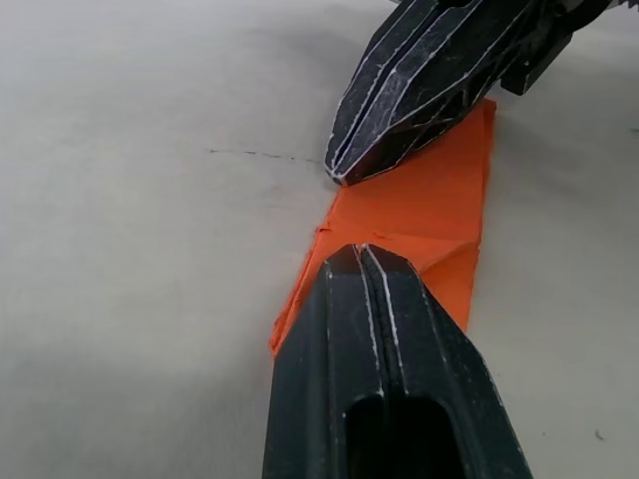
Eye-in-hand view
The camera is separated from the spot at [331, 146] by 0.120 meters.
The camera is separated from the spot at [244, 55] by 0.160 meters.
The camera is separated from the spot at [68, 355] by 0.090 meters.
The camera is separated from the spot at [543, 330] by 0.100 meters.
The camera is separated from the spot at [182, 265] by 0.104 meters.
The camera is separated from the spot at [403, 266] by 0.079 meters.
